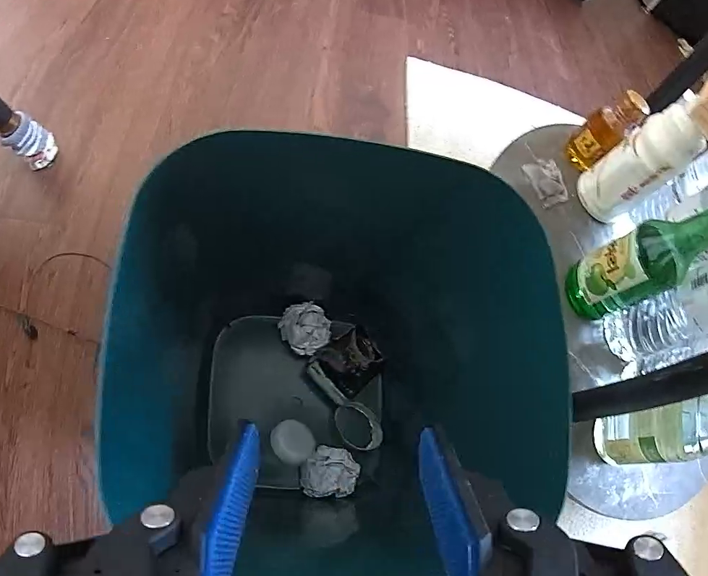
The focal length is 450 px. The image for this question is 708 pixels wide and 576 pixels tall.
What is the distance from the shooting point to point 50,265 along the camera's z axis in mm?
437

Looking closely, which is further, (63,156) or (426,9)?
(426,9)

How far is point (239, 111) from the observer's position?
1.823ft

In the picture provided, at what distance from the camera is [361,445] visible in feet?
1.429

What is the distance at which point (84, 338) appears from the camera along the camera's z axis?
0.424 m

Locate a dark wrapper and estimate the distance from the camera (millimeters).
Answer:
[350, 357], 452 millimeters

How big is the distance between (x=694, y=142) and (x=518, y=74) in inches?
19.68

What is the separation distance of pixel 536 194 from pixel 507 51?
47.3 cm

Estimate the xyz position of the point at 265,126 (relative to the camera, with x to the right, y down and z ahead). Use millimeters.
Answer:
(-116, -216, 556)

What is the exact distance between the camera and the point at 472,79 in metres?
0.673

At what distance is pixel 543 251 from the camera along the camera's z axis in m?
0.231

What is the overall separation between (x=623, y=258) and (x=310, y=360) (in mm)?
317

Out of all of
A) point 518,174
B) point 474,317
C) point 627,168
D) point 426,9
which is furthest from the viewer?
point 426,9

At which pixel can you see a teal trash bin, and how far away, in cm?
(168, 274), 25.4 cm

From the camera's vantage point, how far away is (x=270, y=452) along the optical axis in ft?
1.345

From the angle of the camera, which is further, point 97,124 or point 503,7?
point 503,7

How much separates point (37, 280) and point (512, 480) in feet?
1.711

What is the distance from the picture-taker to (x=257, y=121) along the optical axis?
0.556m

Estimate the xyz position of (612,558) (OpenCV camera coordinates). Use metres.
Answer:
(0.051, 0.051, 0.063)
